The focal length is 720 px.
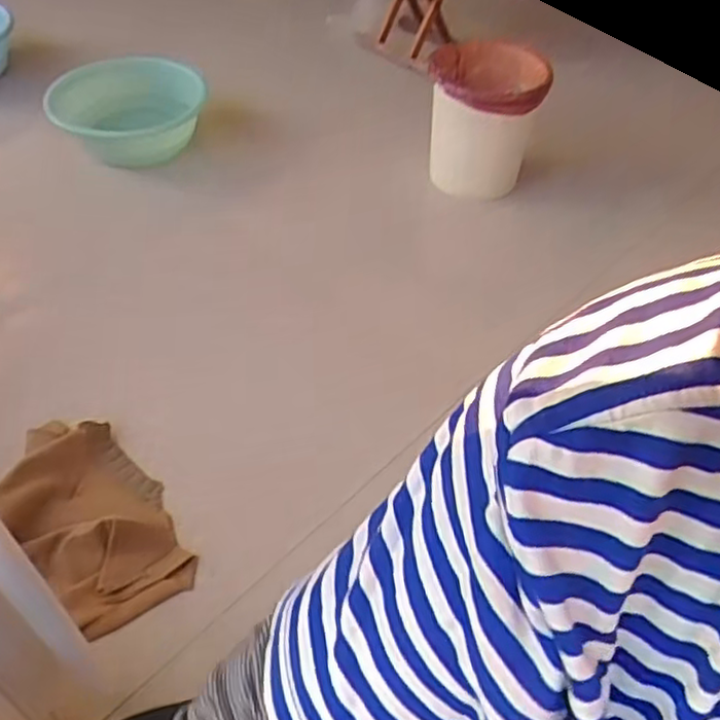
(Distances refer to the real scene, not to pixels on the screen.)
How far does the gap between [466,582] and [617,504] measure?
0.219 feet

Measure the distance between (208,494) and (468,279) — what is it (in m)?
0.93

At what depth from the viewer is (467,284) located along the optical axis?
1.82 meters

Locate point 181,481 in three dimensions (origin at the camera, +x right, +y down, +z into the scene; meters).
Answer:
(-0.288, 0.196, 1.163)

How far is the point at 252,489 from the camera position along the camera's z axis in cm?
126.0

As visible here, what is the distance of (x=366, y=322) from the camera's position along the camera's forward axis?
1.74 m

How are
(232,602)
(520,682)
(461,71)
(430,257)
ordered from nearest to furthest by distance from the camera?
(520,682) < (232,602) < (461,71) < (430,257)

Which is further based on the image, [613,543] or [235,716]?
[235,716]

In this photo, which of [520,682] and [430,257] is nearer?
[520,682]

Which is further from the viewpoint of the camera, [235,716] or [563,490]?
[235,716]

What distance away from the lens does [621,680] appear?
0.25 m

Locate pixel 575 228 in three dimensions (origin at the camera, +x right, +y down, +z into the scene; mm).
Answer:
(547, -333, 1830)

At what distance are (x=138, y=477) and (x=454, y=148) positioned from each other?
977mm

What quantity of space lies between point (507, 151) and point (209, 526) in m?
1.06

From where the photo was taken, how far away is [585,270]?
1906 mm

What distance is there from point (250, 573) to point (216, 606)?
67mm

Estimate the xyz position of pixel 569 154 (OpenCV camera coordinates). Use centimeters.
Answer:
(49.5, -48.5, 170.5)

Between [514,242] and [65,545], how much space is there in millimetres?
1243

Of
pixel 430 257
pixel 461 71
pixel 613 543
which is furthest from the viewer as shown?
pixel 430 257

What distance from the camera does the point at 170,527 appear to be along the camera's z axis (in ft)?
3.61

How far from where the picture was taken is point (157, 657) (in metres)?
0.96

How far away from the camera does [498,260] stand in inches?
71.49

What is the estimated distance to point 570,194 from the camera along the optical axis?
1769 millimetres
